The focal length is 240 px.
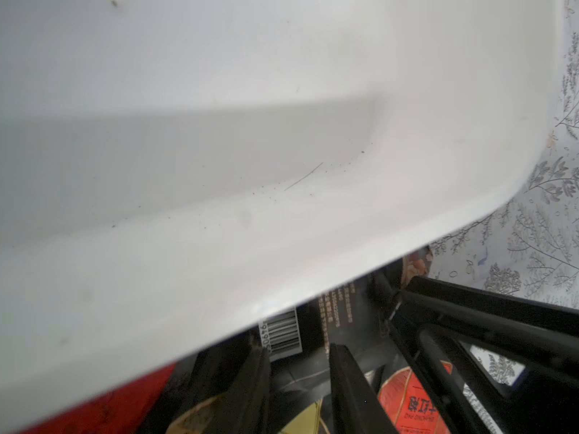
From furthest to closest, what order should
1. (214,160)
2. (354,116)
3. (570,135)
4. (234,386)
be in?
1. (570,135)
2. (354,116)
3. (214,160)
4. (234,386)

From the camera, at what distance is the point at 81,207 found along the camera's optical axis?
7.6 centimetres

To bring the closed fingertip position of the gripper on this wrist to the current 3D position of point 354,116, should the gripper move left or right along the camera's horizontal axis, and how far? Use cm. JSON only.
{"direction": "right", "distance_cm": 2.8}

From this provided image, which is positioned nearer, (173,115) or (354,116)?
(173,115)

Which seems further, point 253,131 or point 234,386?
point 253,131

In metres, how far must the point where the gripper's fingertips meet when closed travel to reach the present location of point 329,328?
0.02

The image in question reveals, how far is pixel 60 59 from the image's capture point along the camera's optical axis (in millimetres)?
73

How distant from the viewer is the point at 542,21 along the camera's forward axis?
0.07 m

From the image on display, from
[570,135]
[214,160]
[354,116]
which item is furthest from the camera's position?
[570,135]

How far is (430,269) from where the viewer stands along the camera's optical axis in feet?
0.48

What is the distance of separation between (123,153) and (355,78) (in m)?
0.10

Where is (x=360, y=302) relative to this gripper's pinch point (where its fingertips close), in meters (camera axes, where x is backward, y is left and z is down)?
(-0.012, -0.029, -0.016)

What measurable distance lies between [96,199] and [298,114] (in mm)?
77

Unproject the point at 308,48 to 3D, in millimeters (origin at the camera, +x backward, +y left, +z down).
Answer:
(-103, -8, -66)

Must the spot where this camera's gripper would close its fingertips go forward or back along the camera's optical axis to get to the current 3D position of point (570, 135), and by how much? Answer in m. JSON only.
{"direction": "forward", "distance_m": 0.122}

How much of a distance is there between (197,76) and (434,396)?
0.14 meters

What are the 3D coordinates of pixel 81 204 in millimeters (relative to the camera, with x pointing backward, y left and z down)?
(-76, 63, -4)

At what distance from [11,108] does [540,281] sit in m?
0.33

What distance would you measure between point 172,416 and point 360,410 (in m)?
0.06

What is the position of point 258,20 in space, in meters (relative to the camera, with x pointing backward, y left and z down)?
(-0.094, 0.012, -0.071)

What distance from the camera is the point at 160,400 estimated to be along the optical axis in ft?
0.26

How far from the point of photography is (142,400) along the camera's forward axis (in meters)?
0.08

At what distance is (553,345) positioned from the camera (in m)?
0.07

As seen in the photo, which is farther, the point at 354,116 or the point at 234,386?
the point at 354,116

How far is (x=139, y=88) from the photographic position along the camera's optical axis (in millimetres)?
81

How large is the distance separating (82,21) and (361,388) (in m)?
0.13

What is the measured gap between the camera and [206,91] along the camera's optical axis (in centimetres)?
8.8
